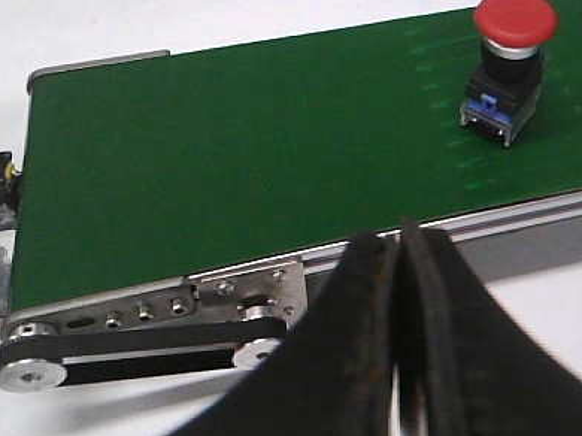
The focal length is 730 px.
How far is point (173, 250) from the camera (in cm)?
34.5
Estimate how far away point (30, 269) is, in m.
0.337
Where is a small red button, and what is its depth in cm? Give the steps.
Pixel: (517, 20)
Edge pixels: (473, 19), (557, 19)
Apparent span = 557 - 473 = 84 px
Physical span ≈ 3.9 cm
Depth = focal length · physical span / apparent span = 730 · 3.9 / 84 = 33.9 cm
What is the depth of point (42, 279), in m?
0.334
